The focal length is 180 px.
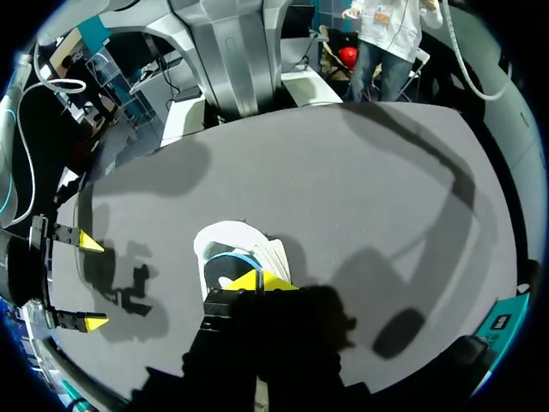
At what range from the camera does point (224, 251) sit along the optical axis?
144 mm

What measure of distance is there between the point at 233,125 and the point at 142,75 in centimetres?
99.3

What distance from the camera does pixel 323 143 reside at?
0.302 meters

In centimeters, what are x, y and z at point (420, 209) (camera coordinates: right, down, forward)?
(26.4, 0.8, 22.9)

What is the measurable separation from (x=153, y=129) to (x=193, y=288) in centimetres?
201.6

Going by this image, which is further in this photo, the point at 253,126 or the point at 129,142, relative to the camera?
the point at 129,142

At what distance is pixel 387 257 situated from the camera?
0.696ft

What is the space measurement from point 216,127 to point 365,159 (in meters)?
0.302

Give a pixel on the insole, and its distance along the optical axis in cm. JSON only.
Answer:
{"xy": [221, 272], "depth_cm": 14.3}

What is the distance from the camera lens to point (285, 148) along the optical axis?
30.6 centimetres

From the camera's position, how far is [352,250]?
0.225 meters

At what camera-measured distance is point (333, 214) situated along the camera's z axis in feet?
0.819

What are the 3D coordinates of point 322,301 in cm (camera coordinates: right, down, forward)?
(7.1, 12.6, 20.4)

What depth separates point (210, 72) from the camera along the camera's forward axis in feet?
1.626

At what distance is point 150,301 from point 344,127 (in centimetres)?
47.5

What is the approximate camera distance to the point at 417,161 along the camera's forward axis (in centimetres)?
26.4

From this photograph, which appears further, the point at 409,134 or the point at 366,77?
the point at 366,77

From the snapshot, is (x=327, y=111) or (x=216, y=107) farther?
(x=216, y=107)
